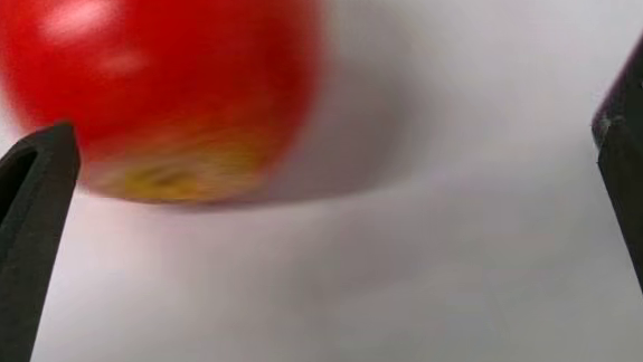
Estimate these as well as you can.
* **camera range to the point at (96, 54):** 5.3 inches
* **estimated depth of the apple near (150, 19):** 5.3 inches
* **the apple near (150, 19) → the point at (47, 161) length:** 1.5 inches
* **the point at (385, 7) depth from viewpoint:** 9.4 inches
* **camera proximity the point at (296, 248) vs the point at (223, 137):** the point at (223, 137)
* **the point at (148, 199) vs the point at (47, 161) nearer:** the point at (47, 161)
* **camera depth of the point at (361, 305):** 7.3 inches
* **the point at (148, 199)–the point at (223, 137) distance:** 1.3 inches
